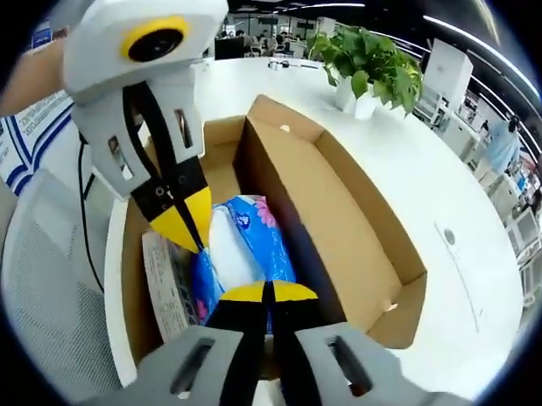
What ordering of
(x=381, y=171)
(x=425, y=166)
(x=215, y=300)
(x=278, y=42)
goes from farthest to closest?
(x=278, y=42) → (x=425, y=166) → (x=381, y=171) → (x=215, y=300)

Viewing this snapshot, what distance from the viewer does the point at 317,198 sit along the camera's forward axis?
0.187 metres

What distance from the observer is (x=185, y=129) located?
0.103 meters

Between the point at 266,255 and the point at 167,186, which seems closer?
the point at 167,186

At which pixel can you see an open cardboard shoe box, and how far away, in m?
(366,203), 0.243 m

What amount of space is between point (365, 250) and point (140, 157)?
0.700 ft

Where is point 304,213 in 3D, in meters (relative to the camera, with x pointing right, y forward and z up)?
(0.027, 0.150, -0.009)

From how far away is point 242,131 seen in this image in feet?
0.854

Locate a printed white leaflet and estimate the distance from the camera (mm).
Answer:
(163,297), 118 mm

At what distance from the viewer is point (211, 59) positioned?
0.797 meters

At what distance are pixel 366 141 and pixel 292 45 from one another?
19.476ft

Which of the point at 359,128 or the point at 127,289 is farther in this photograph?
the point at 359,128

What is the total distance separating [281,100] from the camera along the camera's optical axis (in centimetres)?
51.3

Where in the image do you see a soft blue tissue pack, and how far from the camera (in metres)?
(250, 231), 0.164 metres

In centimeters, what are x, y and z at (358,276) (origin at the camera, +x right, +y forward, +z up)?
(7.5, 13.6, -6.3)

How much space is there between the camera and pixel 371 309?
117mm

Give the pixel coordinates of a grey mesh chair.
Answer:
(49, 282)

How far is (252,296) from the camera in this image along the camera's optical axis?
8.6 centimetres

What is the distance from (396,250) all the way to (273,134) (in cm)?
23.4

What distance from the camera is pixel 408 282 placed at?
0.561ft

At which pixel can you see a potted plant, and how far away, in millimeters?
(369, 63), 317 millimeters

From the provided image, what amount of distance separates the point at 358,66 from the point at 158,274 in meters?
0.561
